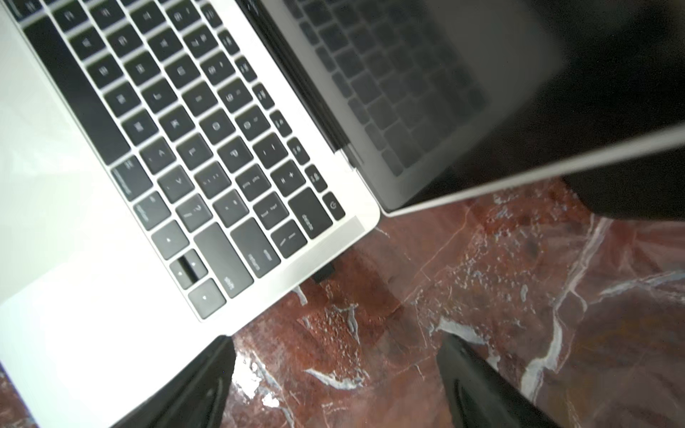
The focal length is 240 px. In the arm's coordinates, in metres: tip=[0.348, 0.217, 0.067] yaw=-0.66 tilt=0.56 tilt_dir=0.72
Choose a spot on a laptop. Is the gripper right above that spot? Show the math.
Laptop: pixel (217, 137)
Going straight down, the gripper lands at: (327, 305)
Error right in the image ≈ -0.067 m
Error up in the image ≈ 0.095 m
Image right, in the arm's axes = (cos(yaw), sin(yaw)) = (cos(-0.66), sin(-0.66)) = (0.790, -0.613)
Image up, in the arm's axes = (-sin(yaw), cos(yaw)) = (0.613, 0.790)
Move = error right * image right + error up * image up = -0.067 * (0.790, -0.613) + 0.095 * (0.613, 0.790) = (0.005, 0.116) m
New position = tip + move = (0.348, 0.217) + (0.005, 0.116) = (0.353, 0.333) m
Length of the move = sqrt(0.005^2 + 0.116^2) = 0.116 m
Lined up (within 0.02 m)? 0.116 >= 0.02, so no
